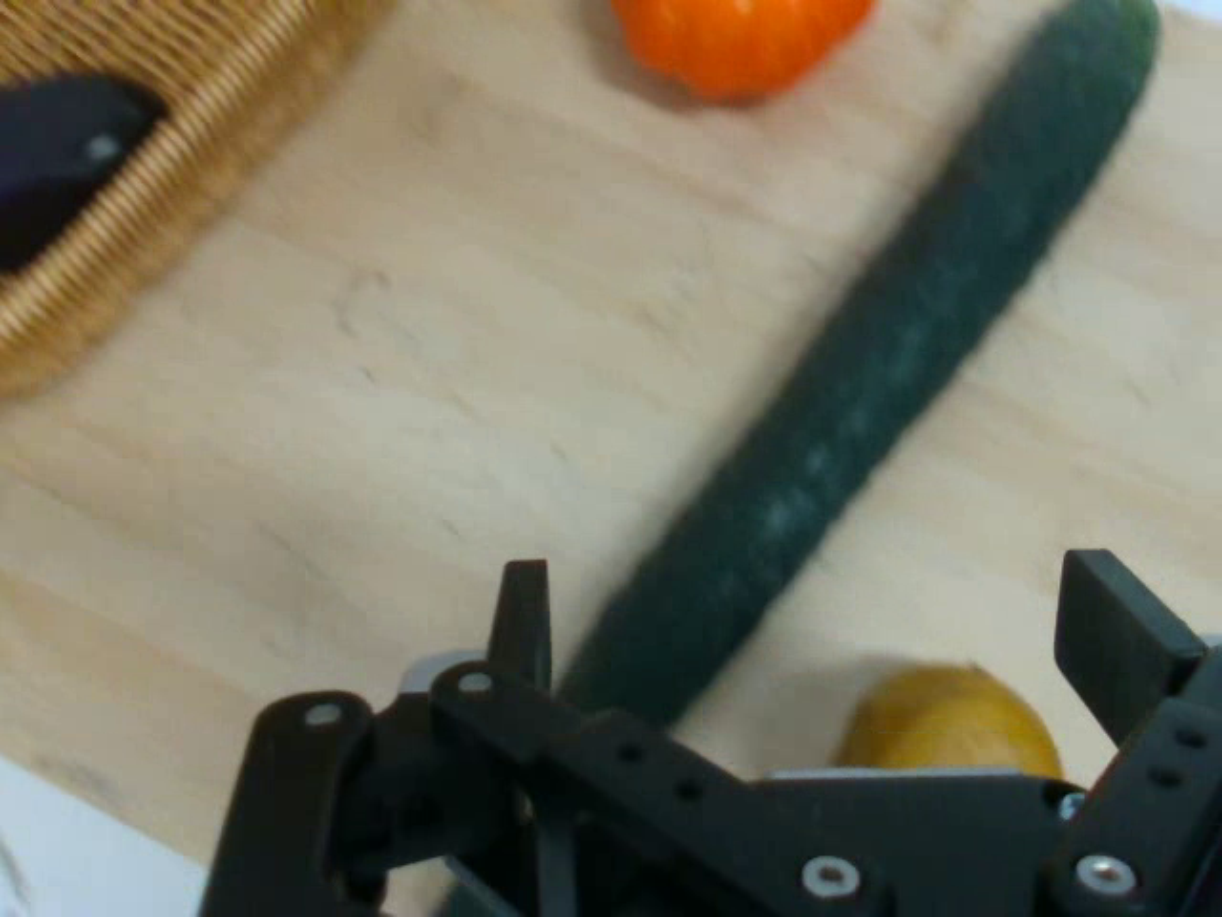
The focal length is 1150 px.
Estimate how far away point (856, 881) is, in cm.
9.2
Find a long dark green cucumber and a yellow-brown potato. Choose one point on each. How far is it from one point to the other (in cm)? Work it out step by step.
Long dark green cucumber: at (896, 365), depth ≈ 30.1 cm
Yellow-brown potato: at (949, 721), depth ≈ 25.9 cm
Difference across the image ≈ 8.3 cm
Depth difference = 30.1 - 25.9 = 4.2 cm
Total distance = √(difference across the image² + depth difference²) = √(8.3² + 4.2²) = 9.3 cm
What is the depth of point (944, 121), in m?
0.348
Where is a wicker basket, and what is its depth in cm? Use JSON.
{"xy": [170, 170], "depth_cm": 29.3}
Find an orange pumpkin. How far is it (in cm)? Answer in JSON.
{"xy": [736, 39], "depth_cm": 32.3}
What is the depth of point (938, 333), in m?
0.304
